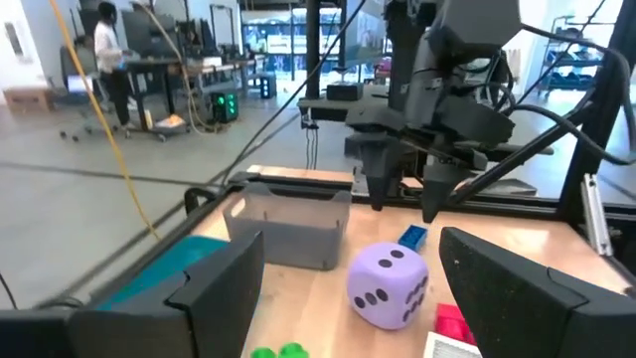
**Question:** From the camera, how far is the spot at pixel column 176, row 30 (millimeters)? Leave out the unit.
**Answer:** 4189

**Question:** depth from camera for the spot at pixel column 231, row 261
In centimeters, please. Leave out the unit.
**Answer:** 7.9

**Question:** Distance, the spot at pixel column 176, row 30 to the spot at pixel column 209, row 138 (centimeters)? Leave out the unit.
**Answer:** 149.7

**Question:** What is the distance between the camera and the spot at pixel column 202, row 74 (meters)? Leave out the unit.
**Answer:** 4.484

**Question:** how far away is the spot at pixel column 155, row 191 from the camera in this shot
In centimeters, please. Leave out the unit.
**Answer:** 275.5

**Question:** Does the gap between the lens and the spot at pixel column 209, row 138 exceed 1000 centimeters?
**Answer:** No

